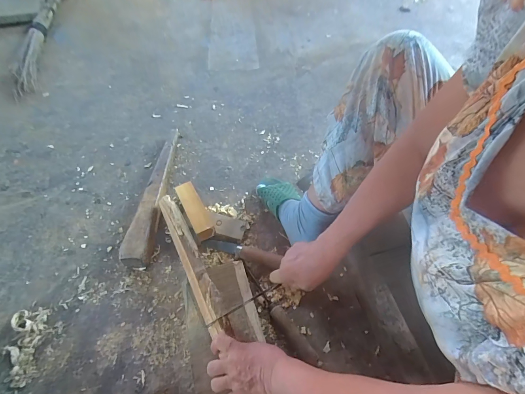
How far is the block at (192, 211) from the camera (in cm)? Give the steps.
Opposite edges: (182, 183), (209, 238)
True size: about 14.3 cm
Apparent size = sqrt((209 - 182)^2 + (238 - 183)^2) = 61 px
Focal length: about 280 px
Depth = focal length * true size / apparent size = 280 * 14.3 / 61 = 65.6 cm
